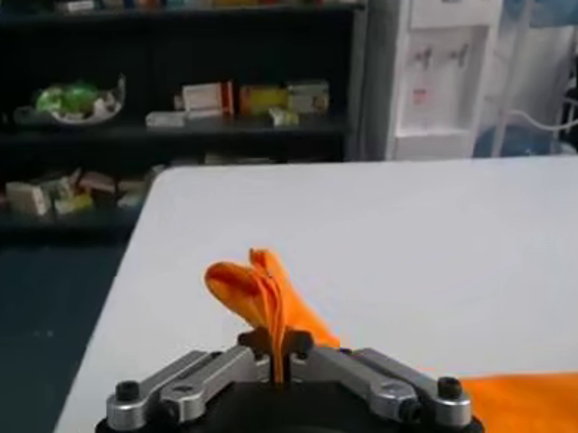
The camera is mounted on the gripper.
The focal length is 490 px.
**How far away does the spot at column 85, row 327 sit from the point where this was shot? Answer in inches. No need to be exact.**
~58 in

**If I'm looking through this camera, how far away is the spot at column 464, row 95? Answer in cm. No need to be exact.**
~156 cm

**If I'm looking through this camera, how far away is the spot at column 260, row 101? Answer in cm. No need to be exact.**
~174 cm

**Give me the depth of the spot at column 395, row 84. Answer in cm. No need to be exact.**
~149 cm

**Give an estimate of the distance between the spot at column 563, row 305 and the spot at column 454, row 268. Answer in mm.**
~85 mm

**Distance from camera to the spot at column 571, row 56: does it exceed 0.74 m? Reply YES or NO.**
YES

